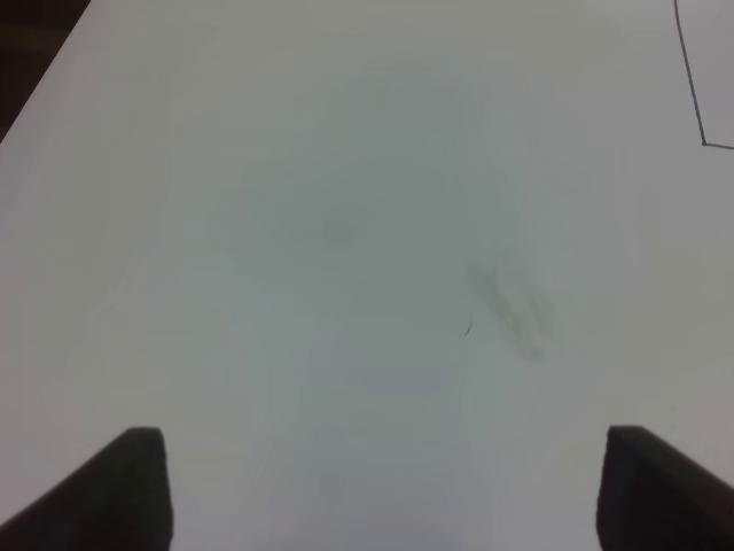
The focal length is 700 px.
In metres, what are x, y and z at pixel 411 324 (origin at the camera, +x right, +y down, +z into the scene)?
(0.026, 0.031, 0.404)

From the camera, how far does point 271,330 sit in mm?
399

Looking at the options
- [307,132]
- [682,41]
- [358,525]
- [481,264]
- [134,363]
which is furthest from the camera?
[682,41]

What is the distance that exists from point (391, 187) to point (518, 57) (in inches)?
6.52

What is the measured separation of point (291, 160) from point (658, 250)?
24.2 cm

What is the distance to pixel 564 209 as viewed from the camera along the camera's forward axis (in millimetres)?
454

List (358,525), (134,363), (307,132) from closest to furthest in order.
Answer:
(358,525) → (134,363) → (307,132)

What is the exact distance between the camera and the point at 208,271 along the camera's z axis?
42.0 cm

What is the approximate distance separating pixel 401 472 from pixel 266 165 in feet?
0.731

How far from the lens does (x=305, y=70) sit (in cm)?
52.1

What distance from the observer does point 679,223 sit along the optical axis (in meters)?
0.448

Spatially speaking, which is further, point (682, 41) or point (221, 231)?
point (682, 41)

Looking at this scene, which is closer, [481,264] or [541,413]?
[541,413]

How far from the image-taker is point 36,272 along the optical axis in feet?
1.364

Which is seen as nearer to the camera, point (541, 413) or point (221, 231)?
point (541, 413)

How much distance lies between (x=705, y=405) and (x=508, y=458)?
113mm

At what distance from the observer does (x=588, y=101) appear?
51.1 centimetres

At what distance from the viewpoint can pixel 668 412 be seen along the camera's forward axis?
0.376 metres

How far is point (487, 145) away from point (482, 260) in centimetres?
9.8

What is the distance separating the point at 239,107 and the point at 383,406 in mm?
246

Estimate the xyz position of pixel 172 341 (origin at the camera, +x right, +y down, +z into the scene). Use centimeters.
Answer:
(-10.9, 3.9, 39.3)

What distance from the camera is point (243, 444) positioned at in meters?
0.362

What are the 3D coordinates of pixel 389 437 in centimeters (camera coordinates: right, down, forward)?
(1.2, 8.7, 36.6)
